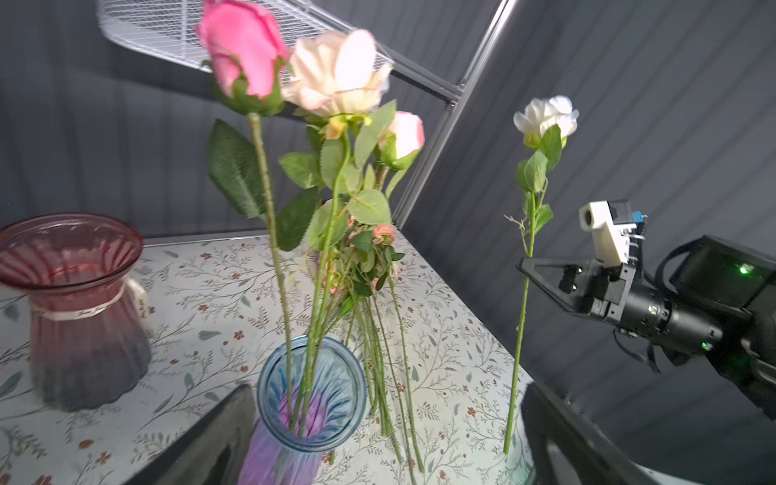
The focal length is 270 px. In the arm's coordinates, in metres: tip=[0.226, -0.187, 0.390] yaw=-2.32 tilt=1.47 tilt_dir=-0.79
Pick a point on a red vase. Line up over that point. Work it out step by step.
Red vase: at (68, 256)
Going straight down, the gripper lands: below the picture
Error right in the picture: about -0.276 m
Error up in the picture: about 0.182 m
Picture right, in the arm's axes = (cos(yaw), sin(yaw)) = (cos(-2.32), sin(-2.32)) = (-0.681, -0.732)
Picture up, in the arm's axes = (-sin(yaw), cos(yaw)) = (0.732, -0.681)
Move = error right * picture right + error up * picture up = -0.276 * (-0.681, -0.732) + 0.182 * (0.732, -0.681) = (0.321, 0.078) m
Target = tip + move = (0.226, -0.187) + (0.321, 0.078) = (0.547, -0.109) m
Length of the move = sqrt(0.321^2 + 0.078^2) = 0.330 m
Lined up before moving (within 0.02 m)? 0.330 >= 0.02, so no
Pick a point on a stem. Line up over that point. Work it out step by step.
Stem: at (254, 118)
Going straight down, the gripper lands: below the picture
Error right in the picture: about -0.104 m
Error up in the picture: about 0.145 m
Picture right, in the arm's axes = (cos(yaw), sin(yaw)) = (cos(-2.32), sin(-2.32)) = (-0.681, -0.732)
Picture up, in the arm's axes = (-sin(yaw), cos(yaw)) = (0.732, -0.681)
Move = error right * picture right + error up * picture up = -0.104 * (-0.681, -0.732) + 0.145 * (0.732, -0.681) = (0.177, -0.023) m
Target = tip + move = (0.226, -0.187) + (0.177, -0.023) = (0.403, -0.210) m
Length of the move = sqrt(0.177^2 + (-0.023)^2) = 0.178 m
Lined up before moving (within 0.02 m)? 0.178 >= 0.02, so no
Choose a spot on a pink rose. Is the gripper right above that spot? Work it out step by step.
Pink rose: at (238, 31)
Going straight down, the gripper lands: below the picture
Error right in the picture: about -0.121 m
Error up in the picture: about 0.151 m
Picture right, in the arm's axes = (cos(yaw), sin(yaw)) = (cos(-2.32), sin(-2.32)) = (-0.681, -0.732)
Picture up, in the arm's axes = (-sin(yaw), cos(yaw)) = (0.732, -0.681)
Move = error right * picture right + error up * picture up = -0.121 * (-0.681, -0.732) + 0.151 * (0.732, -0.681) = (0.193, -0.014) m
Target = tip + move = (0.226, -0.187) + (0.193, -0.014) = (0.419, -0.201) m
Length of the move = sqrt(0.193^2 + (-0.014)^2) = 0.194 m
Lined up (within 0.02 m)? 0.194 >= 0.02, so no
